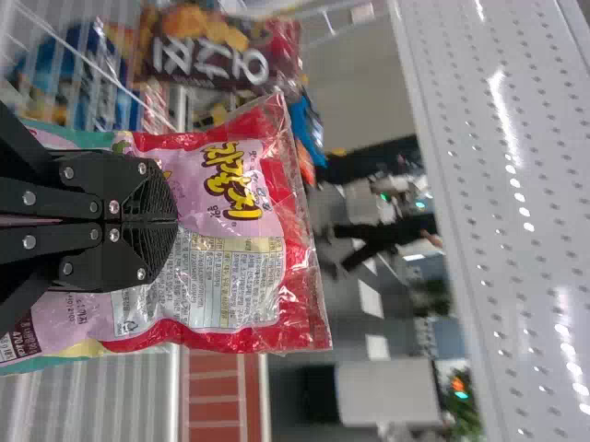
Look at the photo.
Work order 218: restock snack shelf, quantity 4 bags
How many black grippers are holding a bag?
One

Depth reading at the surface at (540, 355)? Reply in plain English.
The depth is 0.316m.

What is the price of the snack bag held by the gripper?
The photo doesn't show what the bag costs.

Depth reading at the perforated white panel near (516, 184)? Reply in plain English.
That's 0.364m.

Of the two, the surface at (543, 14) and the surface at (121, 164), which one is farther back? Reply in plain English.
The surface at (543, 14) lies farther out.

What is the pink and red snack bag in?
The black gripper's jaws

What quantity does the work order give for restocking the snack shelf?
4 bags

